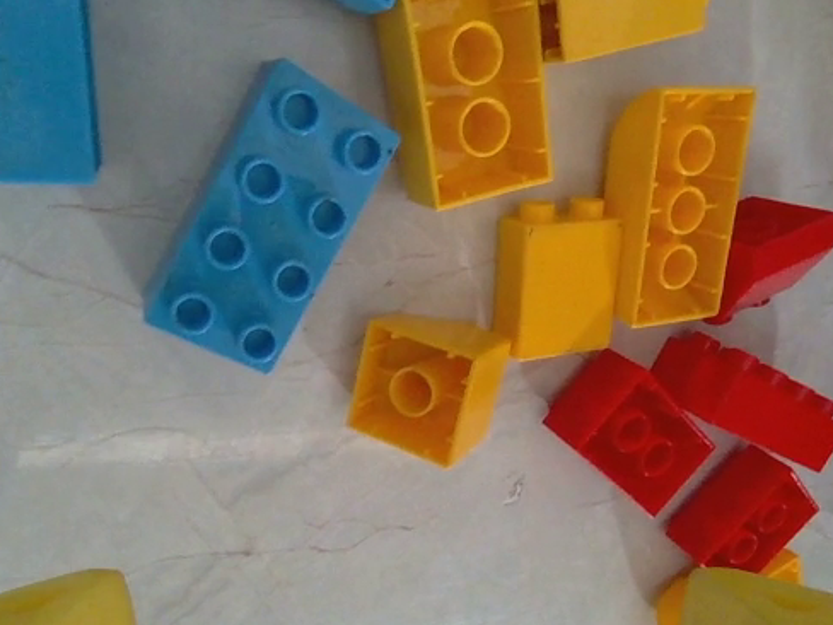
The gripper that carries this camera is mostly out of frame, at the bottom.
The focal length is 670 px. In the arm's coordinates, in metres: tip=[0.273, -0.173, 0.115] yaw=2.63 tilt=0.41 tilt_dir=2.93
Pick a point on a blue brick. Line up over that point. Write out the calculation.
Blue brick: at (275, 212)
Where the gripper would land: (262, 370)
Offset right in the picture ≈ 0.001 m
Offset up in the picture ≈ 0.044 m
Picture right, in the arm's axes = (cos(yaw), sin(yaw)) = (cos(2.63), sin(2.63)) = (-0.872, 0.490)
Picture up, in the arm's axes = (-sin(yaw), cos(yaw)) = (-0.490, -0.872)
Move = offset right × picture right + offset up × picture up = 0.001 × (-0.872, 0.490) + 0.044 × (-0.490, -0.872) = (-0.022, -0.038) m
New position = tip + move = (0.273, -0.173) + (-0.022, -0.038) = (0.251, -0.211) m
Length of the move = √((-0.022)² + (-0.038)²) = 0.044 m
Lined up to begin with (within 0.02 m)? 0.044 ≥ 0.02, so no
